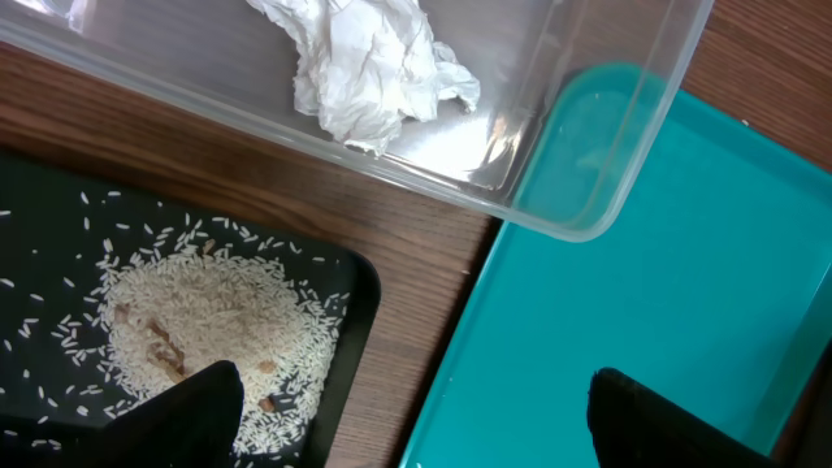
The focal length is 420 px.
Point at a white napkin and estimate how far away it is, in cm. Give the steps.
Position in the image: (377, 77)
Edges: (295, 85), (427, 23)
Size in pixels = √((427 - 295)² + (85 - 23)²) = 146 px
True size ≈ 7.4 cm
Depth = focal length · true size / size in pixels = 420 · 7.4 / 146 = 21.3 cm
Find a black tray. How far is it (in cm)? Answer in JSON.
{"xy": [42, 228], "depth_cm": 22.6}
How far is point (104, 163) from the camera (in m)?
0.230
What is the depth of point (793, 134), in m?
0.318
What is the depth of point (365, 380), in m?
0.284
